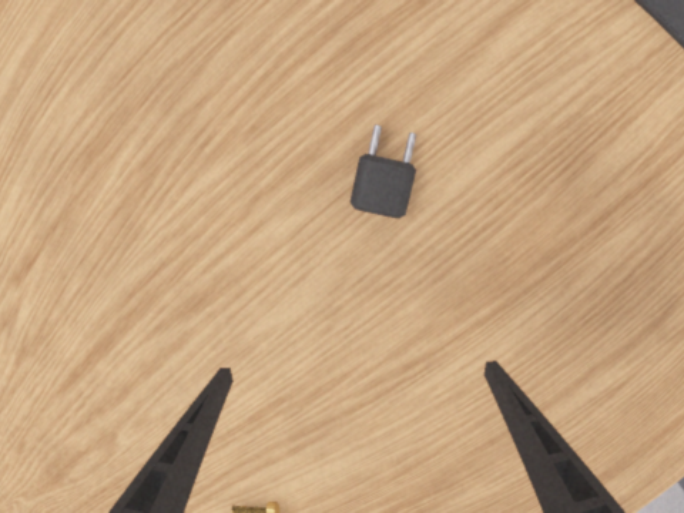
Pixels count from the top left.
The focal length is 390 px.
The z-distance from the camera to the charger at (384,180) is twenty centimetres.
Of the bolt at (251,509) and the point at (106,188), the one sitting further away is the bolt at (251,509).
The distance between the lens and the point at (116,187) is twenty-two centimetres.
